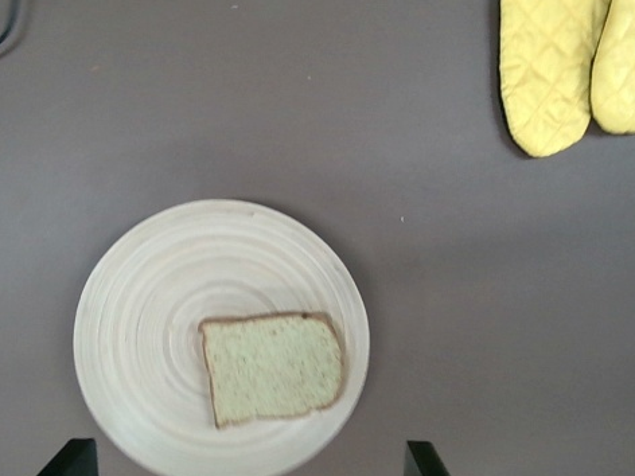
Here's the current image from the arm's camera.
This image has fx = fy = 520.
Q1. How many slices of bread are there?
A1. Just one

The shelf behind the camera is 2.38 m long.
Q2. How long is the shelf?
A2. 2.38 m

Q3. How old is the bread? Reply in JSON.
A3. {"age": null, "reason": "can't tell from a photo"}

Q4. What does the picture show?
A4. A slice of bread sits on a pale round plate on a grey surface, with something yellow and quilted at the top right and dark gripper tips at the bottom edge.

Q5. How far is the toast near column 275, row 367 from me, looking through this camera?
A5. 540 millimetres

